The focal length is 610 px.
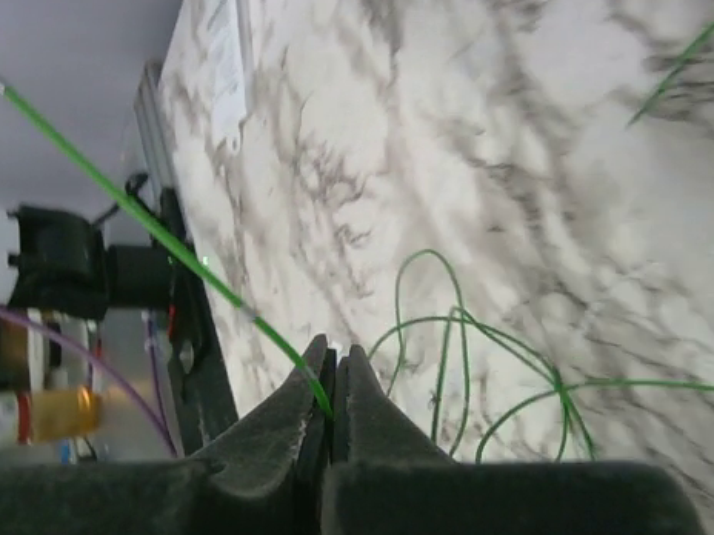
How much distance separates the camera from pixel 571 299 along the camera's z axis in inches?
8.61

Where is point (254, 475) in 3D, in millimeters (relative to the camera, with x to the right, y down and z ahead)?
(-12, 24, 69)

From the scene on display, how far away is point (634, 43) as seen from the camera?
7.94 inches

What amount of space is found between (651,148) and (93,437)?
926 mm

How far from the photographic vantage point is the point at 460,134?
27.1 cm

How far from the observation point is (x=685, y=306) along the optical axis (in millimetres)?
184

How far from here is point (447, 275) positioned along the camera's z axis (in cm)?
27.6

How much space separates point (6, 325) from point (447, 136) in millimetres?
2504

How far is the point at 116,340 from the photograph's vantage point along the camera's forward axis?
807 mm

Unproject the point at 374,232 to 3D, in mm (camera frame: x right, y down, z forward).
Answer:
(10, -18, 325)

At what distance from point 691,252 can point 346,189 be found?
202 mm

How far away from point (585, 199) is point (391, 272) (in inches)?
4.63

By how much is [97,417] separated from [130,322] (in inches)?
9.49

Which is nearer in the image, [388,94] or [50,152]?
[388,94]

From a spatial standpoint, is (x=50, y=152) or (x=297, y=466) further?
(x=50, y=152)

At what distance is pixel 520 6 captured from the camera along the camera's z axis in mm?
244

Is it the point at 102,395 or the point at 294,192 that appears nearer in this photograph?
the point at 294,192

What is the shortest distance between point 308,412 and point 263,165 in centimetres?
36.4

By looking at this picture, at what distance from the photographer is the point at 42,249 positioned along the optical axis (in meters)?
0.493

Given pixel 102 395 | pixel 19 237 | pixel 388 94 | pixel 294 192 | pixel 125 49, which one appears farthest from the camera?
pixel 102 395

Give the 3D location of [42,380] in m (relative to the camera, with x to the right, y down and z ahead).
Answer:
(-0.508, 0.183, 0.973)

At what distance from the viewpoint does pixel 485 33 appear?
0.261m

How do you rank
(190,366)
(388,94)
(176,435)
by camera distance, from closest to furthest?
(388,94) < (190,366) < (176,435)
